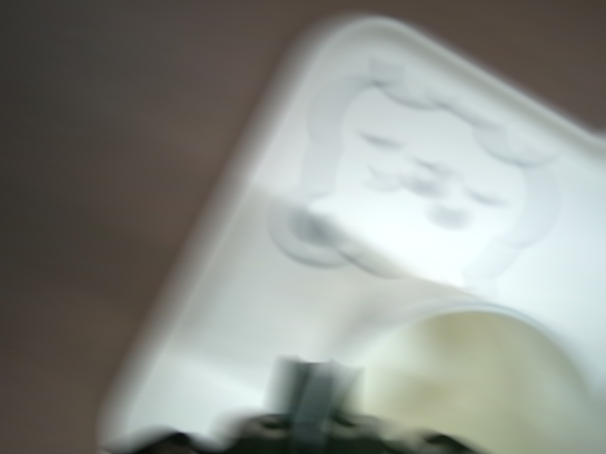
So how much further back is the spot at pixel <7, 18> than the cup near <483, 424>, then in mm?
44 millimeters
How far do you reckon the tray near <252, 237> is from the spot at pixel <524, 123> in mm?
124 millimeters
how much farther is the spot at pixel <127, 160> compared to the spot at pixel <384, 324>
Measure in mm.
97 millimeters
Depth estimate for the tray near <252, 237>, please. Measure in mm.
221 millimeters
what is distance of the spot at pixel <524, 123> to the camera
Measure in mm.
212 millimeters
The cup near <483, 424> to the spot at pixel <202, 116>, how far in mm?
160 millimeters
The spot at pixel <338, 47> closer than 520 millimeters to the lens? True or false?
true
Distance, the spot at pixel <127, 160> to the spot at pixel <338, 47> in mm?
98 millimeters
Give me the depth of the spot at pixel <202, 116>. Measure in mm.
220 millimeters
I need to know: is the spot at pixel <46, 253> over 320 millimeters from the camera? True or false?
false
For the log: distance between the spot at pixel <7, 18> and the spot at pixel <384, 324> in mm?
198 millimeters
